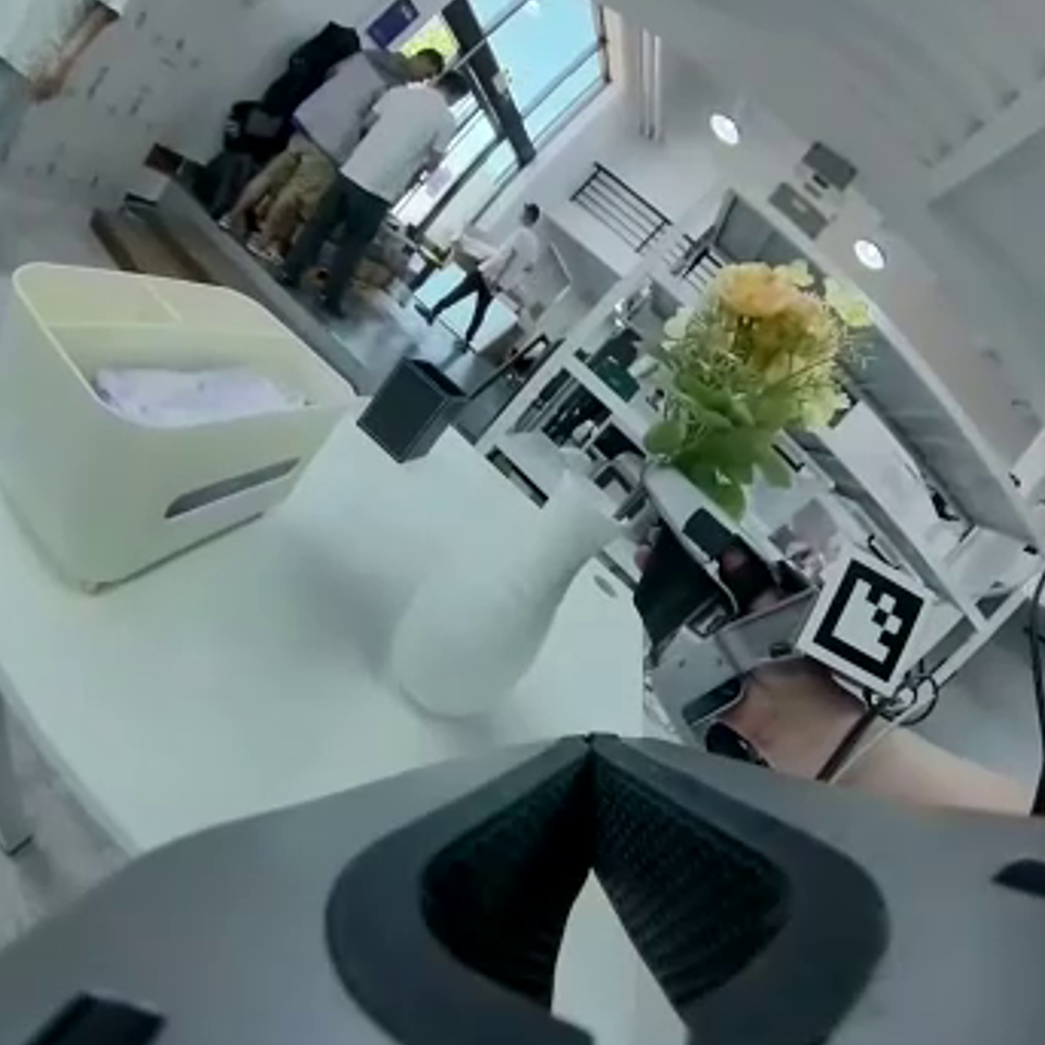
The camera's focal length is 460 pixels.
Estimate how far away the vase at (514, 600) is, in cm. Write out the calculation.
Actual size ≈ 7.7 cm
Endpoints: (458, 560), (550, 626)
Size in pixels = √((550 − 458)² + (626 − 560)²) = 113 px
Distance = focal length × actual size / size in pixels = 460 × 7.7 / 113 = 31.3 cm
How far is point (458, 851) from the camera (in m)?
0.066
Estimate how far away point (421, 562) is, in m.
0.469
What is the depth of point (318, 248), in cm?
215.6
